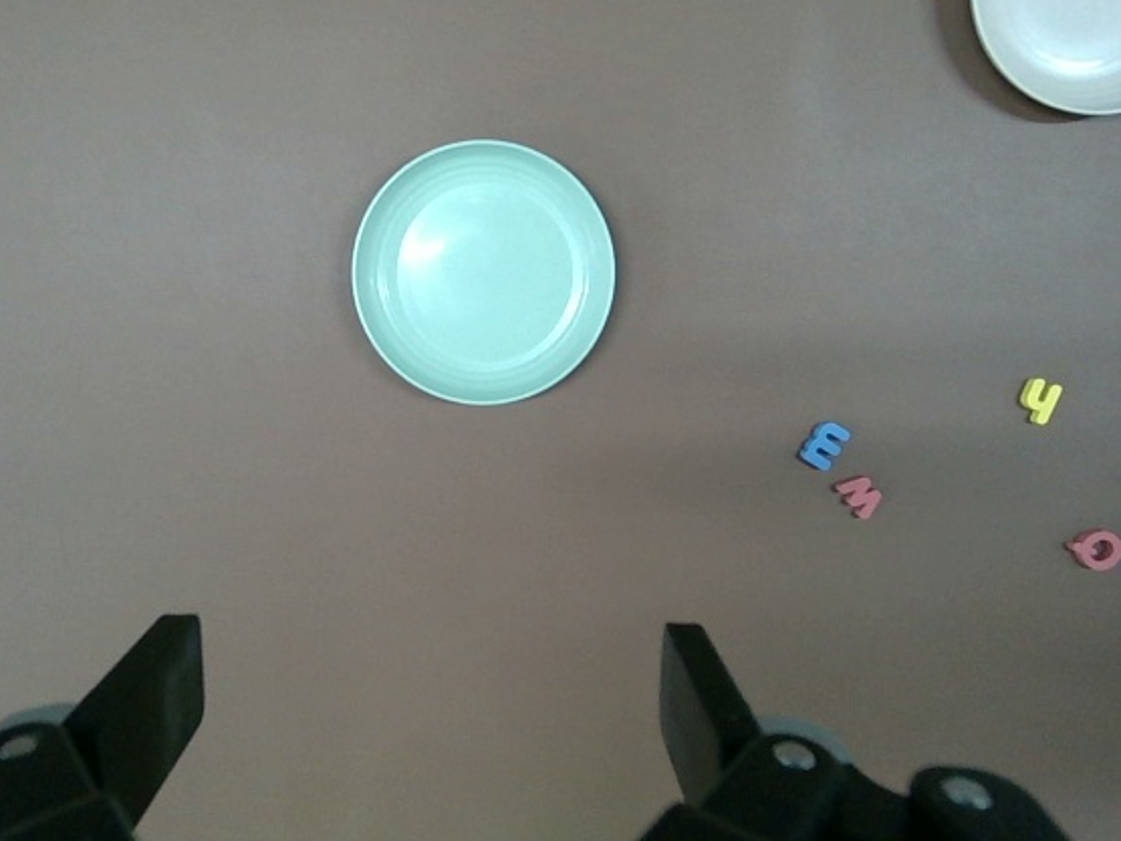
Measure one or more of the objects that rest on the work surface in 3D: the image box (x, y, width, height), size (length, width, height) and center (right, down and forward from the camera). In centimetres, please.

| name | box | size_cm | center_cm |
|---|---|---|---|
| mint green plate | [353, 139, 262, 266] | [19.6, 19.5, 2.1] | [-5.9, -11.4, 59.9] |

